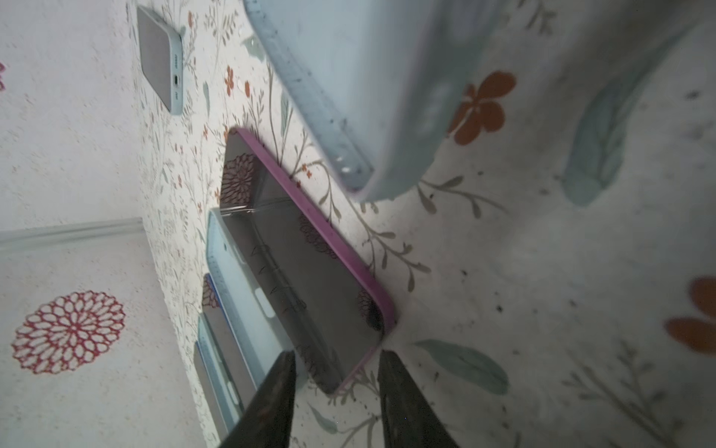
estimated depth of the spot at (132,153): 616 millimetres.
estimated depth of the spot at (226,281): 237 millimetres.
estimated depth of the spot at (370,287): 100 millimetres.
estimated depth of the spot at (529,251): 63 millimetres.
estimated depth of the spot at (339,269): 115 millimetres.
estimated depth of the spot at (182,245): 395 millimetres.
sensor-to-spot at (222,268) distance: 241 millimetres.
